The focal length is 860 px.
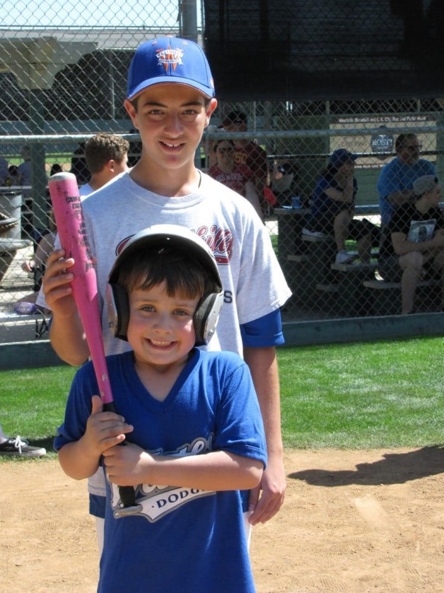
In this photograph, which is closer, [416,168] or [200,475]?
[200,475]

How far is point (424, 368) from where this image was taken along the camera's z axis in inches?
268

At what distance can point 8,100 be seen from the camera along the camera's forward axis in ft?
49.9

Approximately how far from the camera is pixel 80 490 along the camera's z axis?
15.0ft

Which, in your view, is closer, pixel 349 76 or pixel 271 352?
pixel 271 352

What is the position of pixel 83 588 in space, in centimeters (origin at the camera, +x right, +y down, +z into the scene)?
(-55, 117, 342)

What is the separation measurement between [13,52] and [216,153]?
9.64 feet

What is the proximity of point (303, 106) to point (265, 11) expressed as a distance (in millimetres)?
1926

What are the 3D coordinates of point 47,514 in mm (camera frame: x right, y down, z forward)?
(-862, 1076, 4221)

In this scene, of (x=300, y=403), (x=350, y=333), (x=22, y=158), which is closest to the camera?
(x=300, y=403)

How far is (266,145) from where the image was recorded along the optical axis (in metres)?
9.85

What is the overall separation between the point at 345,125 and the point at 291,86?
539 cm

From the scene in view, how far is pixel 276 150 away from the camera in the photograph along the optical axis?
10295 millimetres

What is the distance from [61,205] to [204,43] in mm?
6284

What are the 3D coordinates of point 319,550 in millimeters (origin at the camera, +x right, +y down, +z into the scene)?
(420, 1097, 3696)

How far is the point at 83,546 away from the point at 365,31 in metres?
6.19

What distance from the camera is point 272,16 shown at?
802 centimetres

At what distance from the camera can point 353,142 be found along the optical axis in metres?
12.9

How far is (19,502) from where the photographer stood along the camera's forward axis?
437 cm

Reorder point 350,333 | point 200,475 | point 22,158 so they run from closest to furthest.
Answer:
point 200,475 < point 350,333 < point 22,158

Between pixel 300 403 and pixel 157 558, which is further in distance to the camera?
pixel 300 403

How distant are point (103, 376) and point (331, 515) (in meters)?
2.57

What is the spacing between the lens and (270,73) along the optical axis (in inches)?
316
